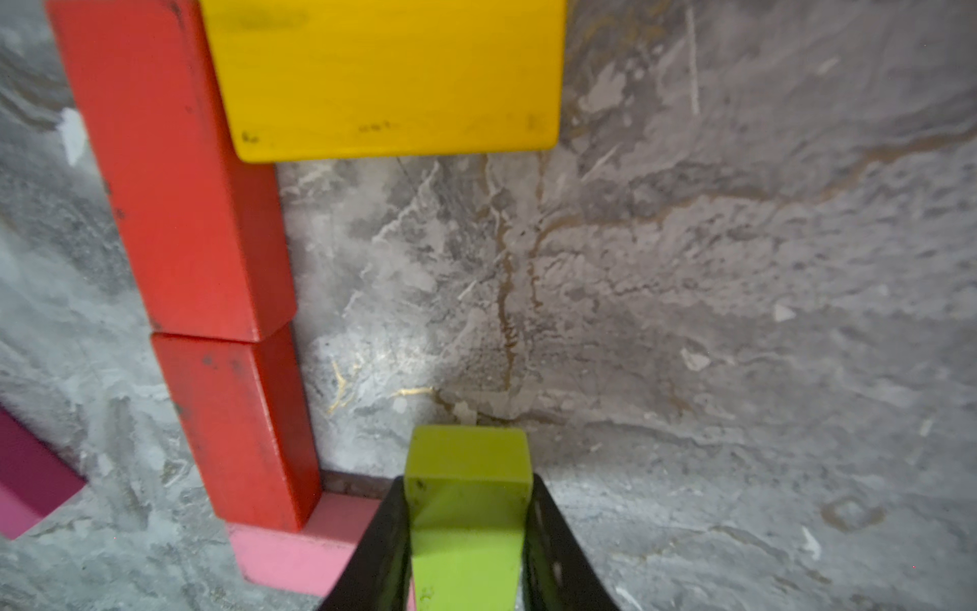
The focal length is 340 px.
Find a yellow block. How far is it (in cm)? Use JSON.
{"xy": [344, 77], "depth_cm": 5.7}
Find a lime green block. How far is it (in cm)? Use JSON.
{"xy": [469, 469], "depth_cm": 8.0}
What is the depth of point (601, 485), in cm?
9.9
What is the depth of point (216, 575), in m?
0.145
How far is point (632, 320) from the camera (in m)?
0.080
